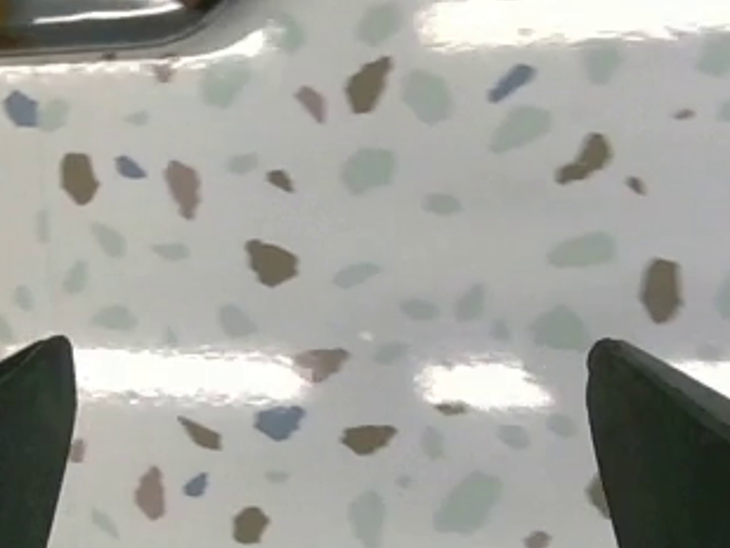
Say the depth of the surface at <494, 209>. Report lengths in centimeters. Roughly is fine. 30 centimeters
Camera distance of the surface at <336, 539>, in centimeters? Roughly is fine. 33 centimeters
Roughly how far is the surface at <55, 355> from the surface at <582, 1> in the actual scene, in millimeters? 209 millimeters
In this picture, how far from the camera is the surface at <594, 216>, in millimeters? 296 millimeters
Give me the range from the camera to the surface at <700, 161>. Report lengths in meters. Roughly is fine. 0.29 meters
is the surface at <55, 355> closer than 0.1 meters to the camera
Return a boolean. false
